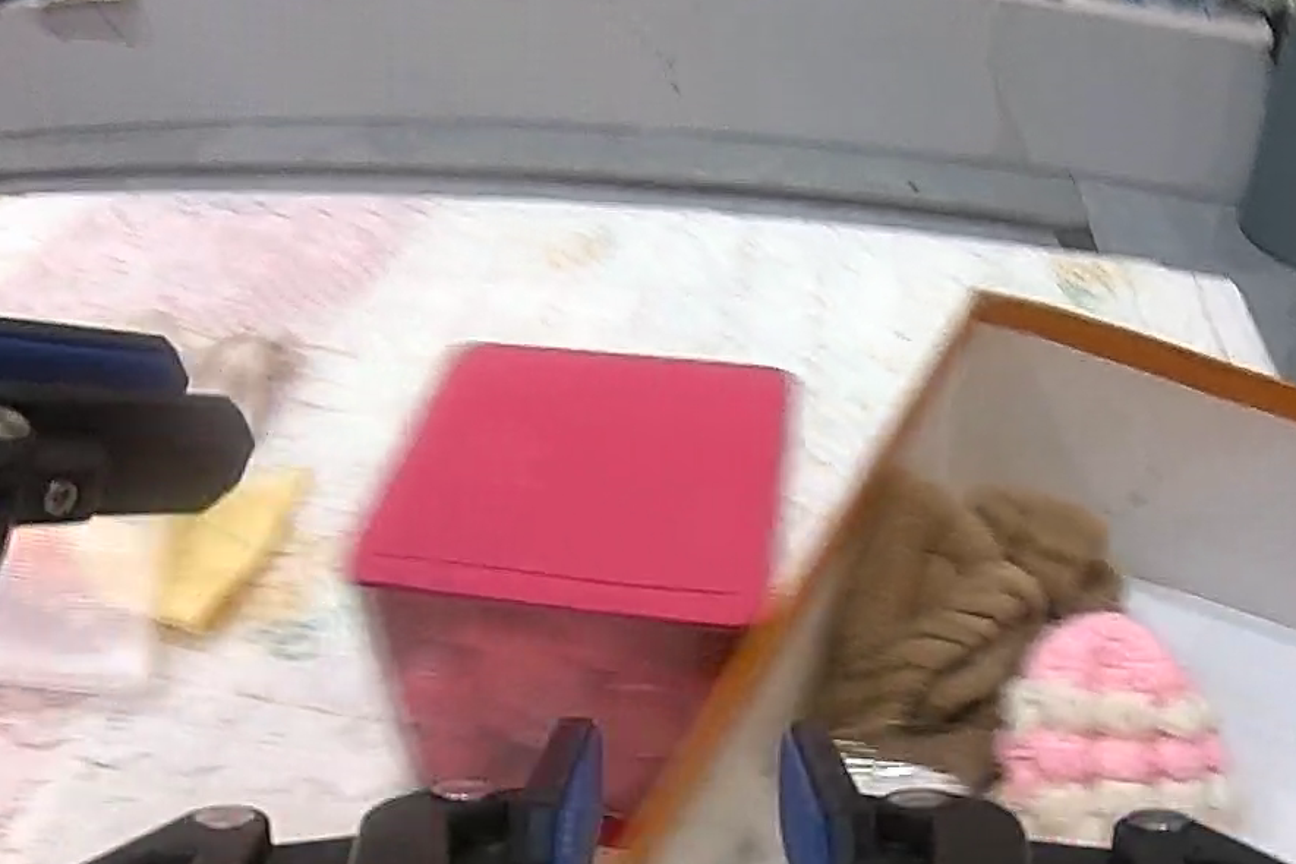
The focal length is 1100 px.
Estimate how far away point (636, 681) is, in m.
0.283
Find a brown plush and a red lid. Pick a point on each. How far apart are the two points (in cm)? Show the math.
Brown plush: pixel (951, 592), depth ≈ 33.1 cm
Red lid: pixel (561, 479), depth ≈ 30.2 cm
Gap across the image ≈ 12.0 cm
Depth gap = 33.1 - 30.2 = 2.9 cm
Total distance = √(gap across the image² + depth gap²) = √(12.0² + 2.9²) = 12.3 cm
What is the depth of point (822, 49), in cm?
158.1
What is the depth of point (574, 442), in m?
0.314
